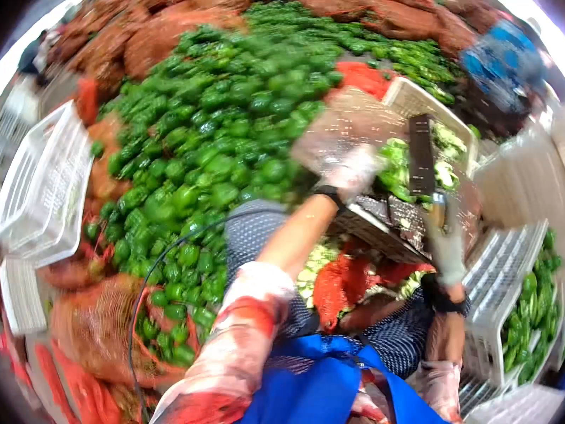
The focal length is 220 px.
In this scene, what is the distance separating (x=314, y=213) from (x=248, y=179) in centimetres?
45.8

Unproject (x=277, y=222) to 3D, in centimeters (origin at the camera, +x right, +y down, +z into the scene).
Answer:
(-0.8, 1.7, 33.4)

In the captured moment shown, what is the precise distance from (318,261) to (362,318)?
0.25 m

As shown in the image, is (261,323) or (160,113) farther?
(160,113)

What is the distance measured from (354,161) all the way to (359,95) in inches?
11.49

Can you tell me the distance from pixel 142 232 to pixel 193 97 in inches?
20.66

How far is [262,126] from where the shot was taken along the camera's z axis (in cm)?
76.2

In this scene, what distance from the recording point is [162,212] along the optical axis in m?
0.61

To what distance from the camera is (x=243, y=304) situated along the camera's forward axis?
0.22 metres

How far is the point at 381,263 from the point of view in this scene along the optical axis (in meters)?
0.67

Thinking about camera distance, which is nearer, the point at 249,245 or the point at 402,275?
the point at 249,245

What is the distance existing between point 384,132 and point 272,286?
0.46m

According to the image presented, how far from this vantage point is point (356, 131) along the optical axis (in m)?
0.48

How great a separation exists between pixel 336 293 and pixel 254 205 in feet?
1.51

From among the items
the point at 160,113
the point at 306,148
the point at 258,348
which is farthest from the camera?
the point at 160,113

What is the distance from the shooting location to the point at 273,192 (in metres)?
0.70

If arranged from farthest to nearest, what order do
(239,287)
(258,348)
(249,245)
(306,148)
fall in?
1. (306,148)
2. (249,245)
3. (239,287)
4. (258,348)

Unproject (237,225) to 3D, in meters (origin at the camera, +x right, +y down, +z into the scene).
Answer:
(-0.068, 0.021, 0.329)

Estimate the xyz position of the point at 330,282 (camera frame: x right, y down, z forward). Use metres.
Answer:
(0.153, 0.222, 0.651)

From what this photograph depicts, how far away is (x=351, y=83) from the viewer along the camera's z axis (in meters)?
0.67

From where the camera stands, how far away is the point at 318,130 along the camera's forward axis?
18.97 inches

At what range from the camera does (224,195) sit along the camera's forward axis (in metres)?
0.66

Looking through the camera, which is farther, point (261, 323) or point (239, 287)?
point (239, 287)
